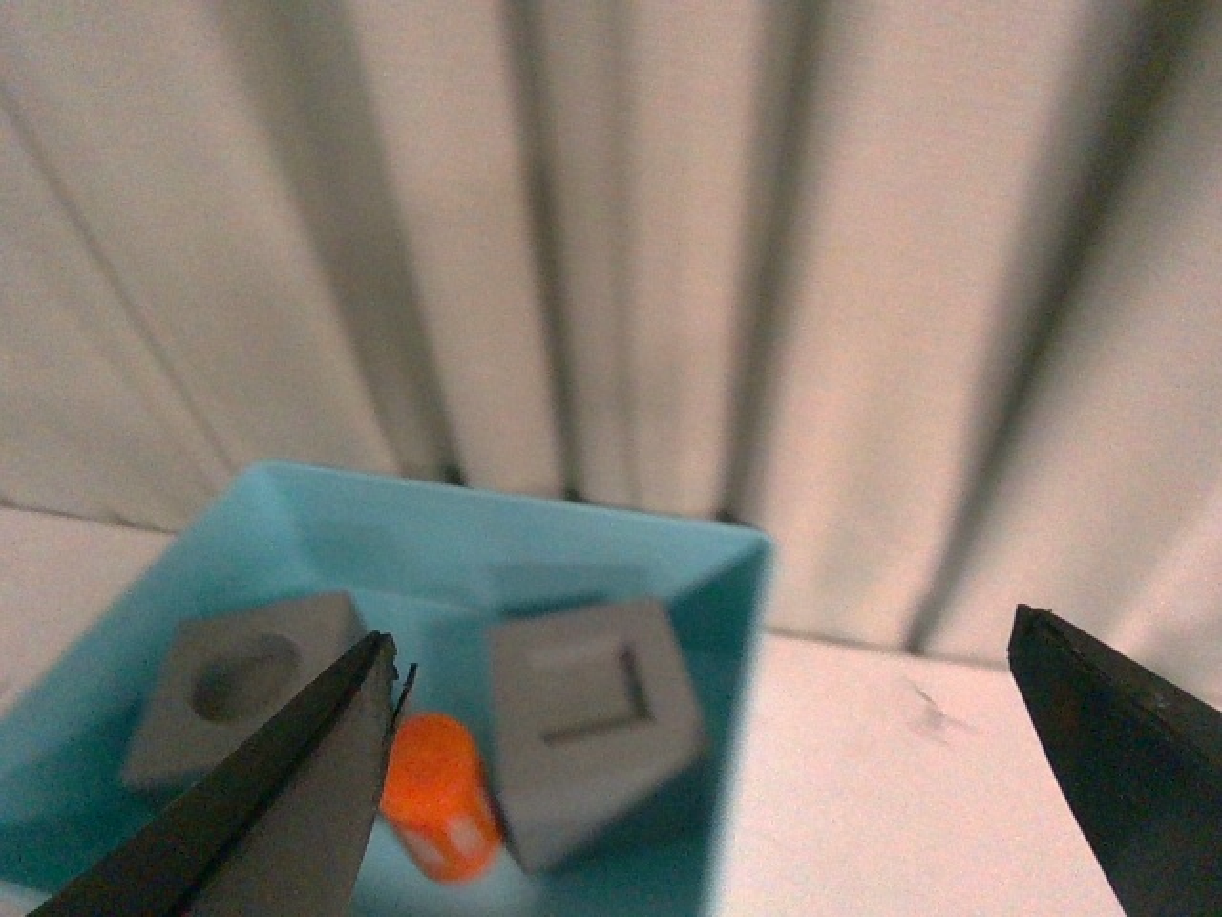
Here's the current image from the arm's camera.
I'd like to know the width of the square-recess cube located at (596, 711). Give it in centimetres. About 8.6cm, judging by the image.
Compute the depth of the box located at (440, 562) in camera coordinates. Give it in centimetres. Close to 45.6cm.
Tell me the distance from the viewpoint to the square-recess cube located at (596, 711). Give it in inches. 13.1in.
